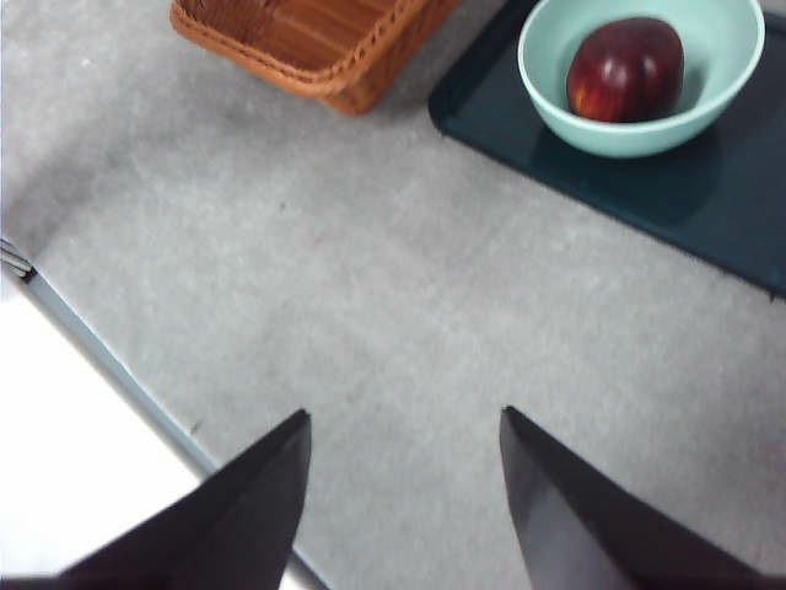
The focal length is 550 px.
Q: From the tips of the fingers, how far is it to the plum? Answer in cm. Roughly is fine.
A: Roughly 25 centimetres
